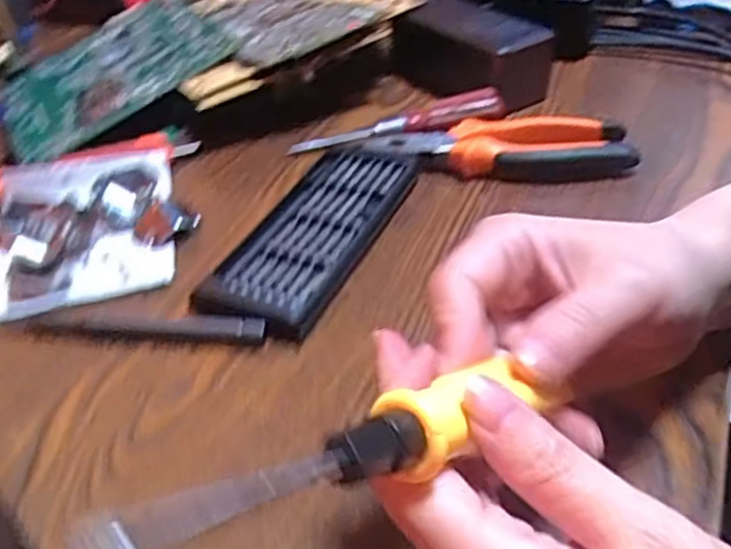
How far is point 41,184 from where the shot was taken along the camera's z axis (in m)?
0.42

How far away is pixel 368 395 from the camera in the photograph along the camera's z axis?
30.6 cm

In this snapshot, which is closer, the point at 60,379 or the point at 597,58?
the point at 60,379

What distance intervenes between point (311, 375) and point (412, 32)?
0.30 m

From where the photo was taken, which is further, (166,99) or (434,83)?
(434,83)

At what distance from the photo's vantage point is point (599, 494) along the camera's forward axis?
16.1cm

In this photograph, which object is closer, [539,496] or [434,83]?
[539,496]

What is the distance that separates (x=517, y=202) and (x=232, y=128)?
19.8 cm

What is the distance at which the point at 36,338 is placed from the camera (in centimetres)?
34.2

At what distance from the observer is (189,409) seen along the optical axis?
1.011 ft

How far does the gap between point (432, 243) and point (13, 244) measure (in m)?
0.23

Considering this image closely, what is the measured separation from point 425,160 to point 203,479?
238 millimetres

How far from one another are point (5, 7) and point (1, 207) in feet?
0.88

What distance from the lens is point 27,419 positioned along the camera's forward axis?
0.30 meters

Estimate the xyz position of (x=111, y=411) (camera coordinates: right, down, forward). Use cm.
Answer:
(-11.2, 6.0, 30.6)

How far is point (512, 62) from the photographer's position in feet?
1.60

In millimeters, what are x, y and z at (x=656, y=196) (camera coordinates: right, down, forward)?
(164, -45, 416)

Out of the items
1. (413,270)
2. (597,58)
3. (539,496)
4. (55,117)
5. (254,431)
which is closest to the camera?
(539,496)

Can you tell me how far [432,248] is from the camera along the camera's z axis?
38.6 centimetres

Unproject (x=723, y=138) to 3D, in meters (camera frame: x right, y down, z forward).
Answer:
(0.220, -0.085, 0.455)

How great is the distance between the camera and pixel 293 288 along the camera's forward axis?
34.5 cm

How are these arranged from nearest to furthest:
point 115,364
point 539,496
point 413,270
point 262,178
point 539,496 < point 115,364 < point 413,270 < point 262,178

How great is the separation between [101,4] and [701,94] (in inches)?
20.81
